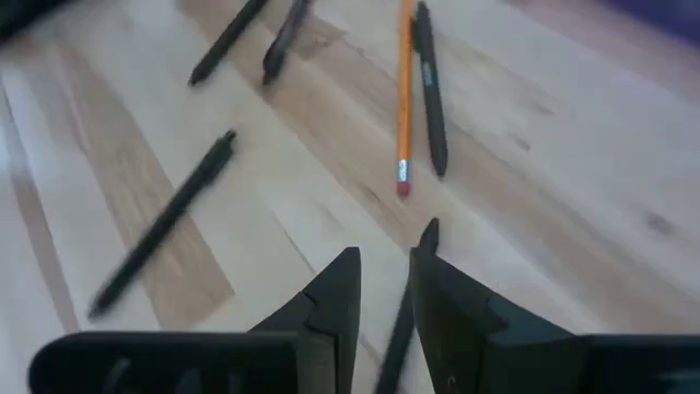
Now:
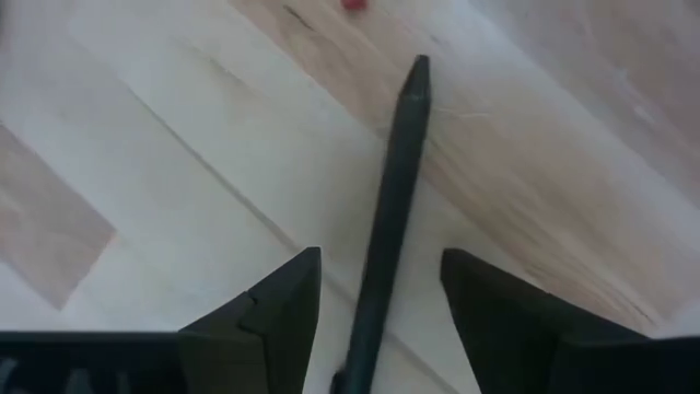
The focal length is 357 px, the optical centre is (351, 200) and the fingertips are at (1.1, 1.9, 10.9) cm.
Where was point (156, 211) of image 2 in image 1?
[265, 284]
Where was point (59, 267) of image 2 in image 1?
[186, 312]
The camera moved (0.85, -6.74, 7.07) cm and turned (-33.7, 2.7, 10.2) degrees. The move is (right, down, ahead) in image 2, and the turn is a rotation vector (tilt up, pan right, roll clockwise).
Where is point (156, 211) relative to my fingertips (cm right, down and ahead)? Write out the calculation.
Match in image 1: (265, 284)
Lens distortion: small
Without the rotation = (265, 284) rotated by (33.7, -2.7, -10.2) degrees = (241, 84)
Parallax in y = 84 - 211 = -127 px
Pixels from centre = 84 - 200 = -116 px
Depth = (focal length · move down - pixels from centre · move ahead) / parallax = (357 · (-6.74) - (-116) · 7.07) / (-127) = (-2406.18 - (-820.12)) / (-127) = -1586.06 / (-127) = 12.5 cm
Right of the camera = (x - centre x) · depth / focal length = (156 - 351) · 12.5 / 357 = -6.8 cm
Down from the camera = (y - centre y) · depth / focal length = (211 - 200) · 12.5 / 357 = 0.4 cm
From the fingertips = (right, down, depth) - fingertips = (-6.8, 0.4, 12.5) - (1.1, 1.9, 10.9) = (-7.9, -1.5, 1.6) cm
Would the fingertips close on that exact spot? no
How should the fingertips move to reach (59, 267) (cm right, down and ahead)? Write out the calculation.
Match in image 1: (186, 312)
Lens distortion: small
Without the rotation = (186, 312) rotated by (33.7, -2.7, -10.2) degrees = (174, 126)
Parallax in y = 126 - 267 = -141 px
Pixels from centre = 126 - 200 = -74 px
Depth = (focal length · move down - pixels from centre · move ahead) / parallax = (357 · (-6.74) - (-74) · 7.07) / (-141) = (-2406.18 - (-523.18)) / (-141) = -1883 / (-141) = 13.4 cm
Right of the camera ≈ -11.1 cm
Down from the camera ≈ 2.6 cm
From the fingertips = (right, down, depth) - fingertips = (-11.1, 2.6, 13.4) - (1.1, 1.9, 10.9) = (-12.2, 0.7, 2.5) cm
Would the fingertips close on that exact spot? no
